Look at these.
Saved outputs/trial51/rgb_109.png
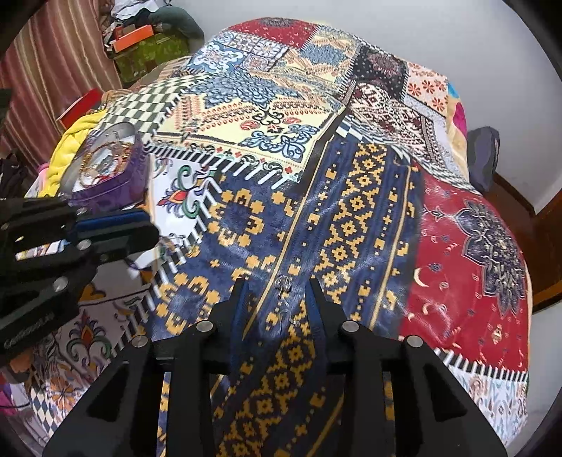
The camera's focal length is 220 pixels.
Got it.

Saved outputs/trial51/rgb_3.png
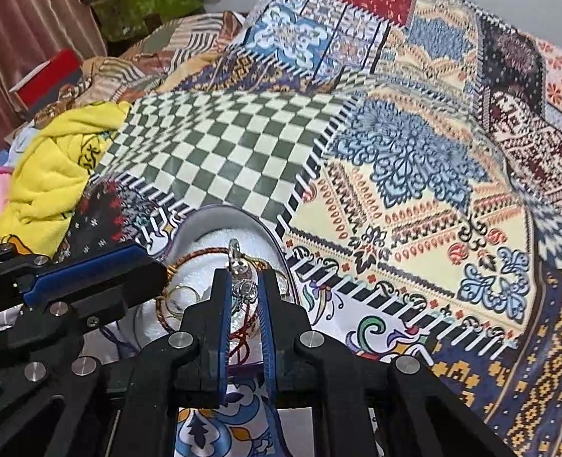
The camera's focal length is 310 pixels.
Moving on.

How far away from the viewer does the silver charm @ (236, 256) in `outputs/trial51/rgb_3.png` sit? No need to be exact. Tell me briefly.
About 17 centimeters from the camera.

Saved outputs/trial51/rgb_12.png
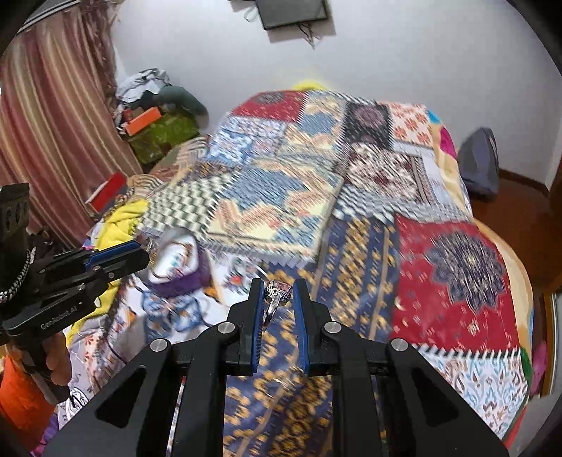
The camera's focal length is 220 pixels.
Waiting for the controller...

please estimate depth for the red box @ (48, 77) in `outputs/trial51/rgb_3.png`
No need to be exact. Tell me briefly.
I'd say 79 centimeters.

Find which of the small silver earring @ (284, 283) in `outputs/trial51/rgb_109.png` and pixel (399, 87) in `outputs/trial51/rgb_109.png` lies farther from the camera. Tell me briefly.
Farther: pixel (399, 87) in `outputs/trial51/rgb_109.png`

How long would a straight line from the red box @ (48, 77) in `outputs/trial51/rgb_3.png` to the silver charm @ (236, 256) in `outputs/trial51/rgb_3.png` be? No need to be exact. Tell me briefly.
It comes to 115 centimeters.

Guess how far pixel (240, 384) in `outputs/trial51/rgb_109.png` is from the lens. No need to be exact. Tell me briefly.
Pixel (240, 384) in `outputs/trial51/rgb_109.png` sits about 11 centimeters away.

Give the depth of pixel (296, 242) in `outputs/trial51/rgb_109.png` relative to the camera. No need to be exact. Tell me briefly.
Roughly 14 centimeters.

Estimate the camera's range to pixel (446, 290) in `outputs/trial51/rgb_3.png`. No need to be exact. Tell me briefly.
Its depth is about 16 centimeters.

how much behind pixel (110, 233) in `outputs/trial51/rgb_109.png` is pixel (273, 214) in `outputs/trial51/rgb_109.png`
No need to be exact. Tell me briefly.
Looks like 6 centimeters.

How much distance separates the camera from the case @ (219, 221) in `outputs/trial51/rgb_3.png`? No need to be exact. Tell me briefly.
Approximately 18 centimeters.

